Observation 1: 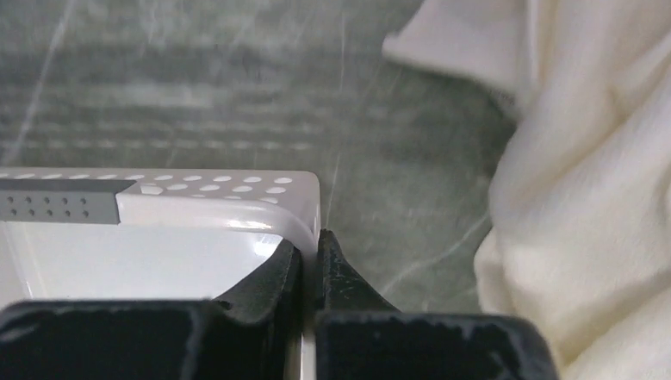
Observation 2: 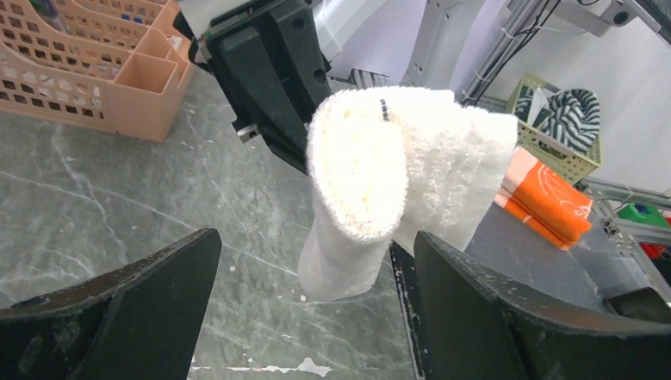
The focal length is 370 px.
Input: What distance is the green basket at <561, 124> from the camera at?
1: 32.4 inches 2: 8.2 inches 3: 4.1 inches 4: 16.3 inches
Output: 1
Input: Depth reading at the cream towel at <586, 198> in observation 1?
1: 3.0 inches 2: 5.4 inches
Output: 2
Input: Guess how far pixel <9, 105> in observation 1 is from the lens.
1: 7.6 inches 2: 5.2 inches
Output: 1
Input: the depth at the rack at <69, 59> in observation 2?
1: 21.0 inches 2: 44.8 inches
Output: 1
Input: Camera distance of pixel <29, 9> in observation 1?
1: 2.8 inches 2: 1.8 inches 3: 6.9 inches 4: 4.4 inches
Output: 3
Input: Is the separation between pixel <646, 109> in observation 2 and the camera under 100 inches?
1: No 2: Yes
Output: 2
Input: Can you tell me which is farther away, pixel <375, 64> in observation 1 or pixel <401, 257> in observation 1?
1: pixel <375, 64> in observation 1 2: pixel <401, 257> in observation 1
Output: 2
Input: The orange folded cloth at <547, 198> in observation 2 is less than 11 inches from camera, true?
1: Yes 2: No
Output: 2
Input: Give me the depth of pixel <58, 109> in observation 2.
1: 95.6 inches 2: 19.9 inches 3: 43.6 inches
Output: 2
